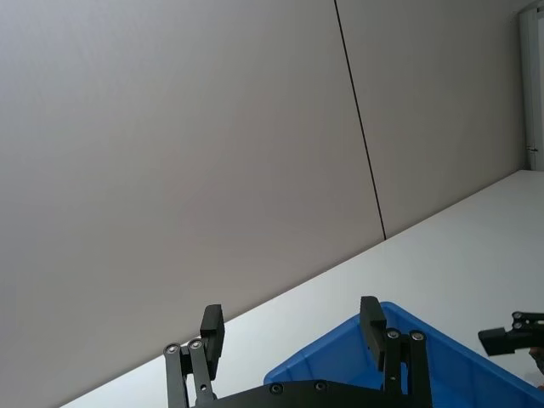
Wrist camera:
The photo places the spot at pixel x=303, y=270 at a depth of 62.1 centimeters.
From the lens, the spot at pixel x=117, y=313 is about 50.6 centimeters away.
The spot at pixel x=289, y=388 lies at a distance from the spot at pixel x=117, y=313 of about 46.6 centimeters.
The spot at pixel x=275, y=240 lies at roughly 58.9 centimeters from the camera.
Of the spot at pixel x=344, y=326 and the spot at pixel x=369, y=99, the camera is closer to the spot at pixel x=344, y=326.
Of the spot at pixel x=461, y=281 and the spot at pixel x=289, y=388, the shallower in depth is the spot at pixel x=289, y=388.
